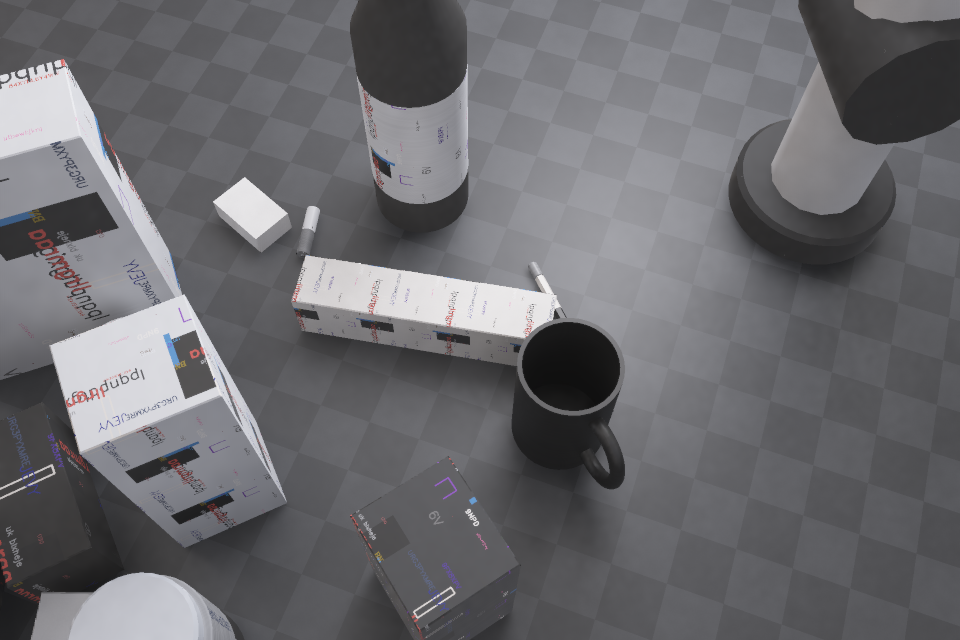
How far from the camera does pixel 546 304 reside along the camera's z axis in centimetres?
66.0

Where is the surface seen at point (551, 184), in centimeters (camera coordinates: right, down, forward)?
(6.0, -11.3, 76.8)

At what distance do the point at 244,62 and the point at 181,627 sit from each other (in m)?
0.523

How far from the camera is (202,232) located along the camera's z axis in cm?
74.3

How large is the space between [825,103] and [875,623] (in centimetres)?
34.8

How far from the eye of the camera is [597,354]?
614 mm

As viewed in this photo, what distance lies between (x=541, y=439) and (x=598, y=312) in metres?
0.141

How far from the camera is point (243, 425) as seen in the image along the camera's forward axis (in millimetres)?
535

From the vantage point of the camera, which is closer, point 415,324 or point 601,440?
point 601,440

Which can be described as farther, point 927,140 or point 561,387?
point 927,140

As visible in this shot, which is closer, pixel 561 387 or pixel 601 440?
pixel 601 440

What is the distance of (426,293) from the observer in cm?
66.4

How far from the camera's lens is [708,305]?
71.4 cm

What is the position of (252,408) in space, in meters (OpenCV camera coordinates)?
(-0.166, 0.065, 0.672)

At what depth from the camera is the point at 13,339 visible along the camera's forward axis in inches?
25.40

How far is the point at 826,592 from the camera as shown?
24.12 inches

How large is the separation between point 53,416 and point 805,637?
519mm

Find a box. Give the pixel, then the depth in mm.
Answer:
(439,555), 492 mm
